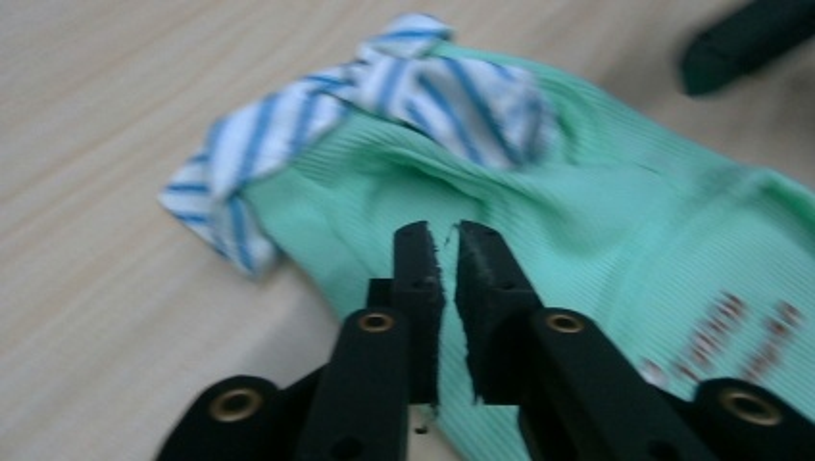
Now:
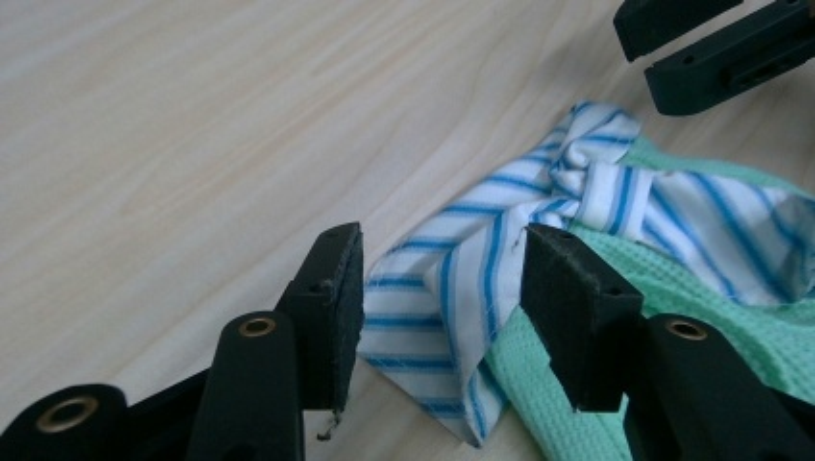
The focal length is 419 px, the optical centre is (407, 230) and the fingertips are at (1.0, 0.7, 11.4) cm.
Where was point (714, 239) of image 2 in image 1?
[467, 116]
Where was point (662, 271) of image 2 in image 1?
[423, 149]
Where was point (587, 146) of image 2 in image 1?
[384, 44]
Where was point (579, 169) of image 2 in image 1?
[369, 64]
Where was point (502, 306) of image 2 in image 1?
[261, 163]
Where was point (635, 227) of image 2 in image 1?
[396, 107]
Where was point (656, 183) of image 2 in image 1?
[419, 69]
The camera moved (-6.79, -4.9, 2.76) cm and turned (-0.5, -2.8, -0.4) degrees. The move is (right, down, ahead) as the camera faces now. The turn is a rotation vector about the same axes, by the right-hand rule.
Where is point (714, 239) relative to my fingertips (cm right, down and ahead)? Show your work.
Match in image 1: (467, 116)
Lens distortion: small
Without the rotation = (467, 116) rotated by (0.5, 2.8, 0.4) degrees = (489, 112)
Parallax in x = 489 - 714 = -225 px
Pixels from centre = 489 - 407 = 82 px
Depth = (focal length · move right - pixels from centre · move ahead) / parallax = (419 · (-6.79) - 82 · 2.76) / (-225) = (-2845.01 - 226.32) / (-225) = -3071.33 / (-225) = 13.7 cm
Right of the camera = (x - centre x) · depth / focal length = (714 - 407) · 13.7 / 419 = 10.0 cm
Down from the camera = (y - centre y) · depth / focal length = (239 - 230) · 13.7 / 419 = 0.3 cm
From the fingertips = (right, down, depth) - fingertips = (10.0, 0.3, 13.7) - (1.0, 0.7, 11.4) = (9.0, -0.4, 2.3) cm
If I closed now, would that point be between the fingertips? no
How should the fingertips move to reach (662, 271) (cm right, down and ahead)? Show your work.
Match in image 1: (423, 149)
Lens distortion: small
Without the rotation = (423, 149) rotated by (0.5, 2.8, 0.4) degrees = (444, 145)
Parallax in x = 444 - 662 = -218 px
Pixels from centre = 444 - 407 = 37 px
Depth = (focal length · move right - pixels from centre · move ahead) / parallax = (419 · (-6.79) - 37 · 2.76) / (-218) = (-2845.01 - 102.12) / (-218) = -2947.13 / (-218) = 13.5 cm
Right of the camera = (x - centre x) · depth / focal length = (662 - 407) · 13.5 / 419 = 8.2 cm
Down from the camera = (y - centre y) · depth / focal length = (271 - 230) · 13.5 / 419 = 1.3 cm
From the fingertips = (right, down, depth) - fingertips = (8.2, 1.3, 13.5) - (1.0, 0.7, 11.4) = (7.2, 0.6, 2.1) cm
If I closed now, would that point be between the fingertips? no
